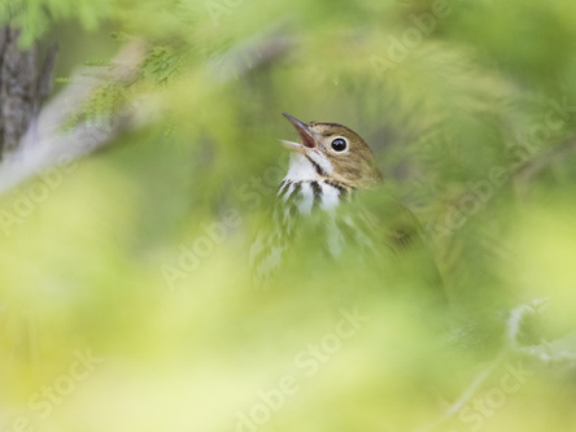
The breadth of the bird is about 4.9 cm.
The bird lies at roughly 35.5 cm from the camera.
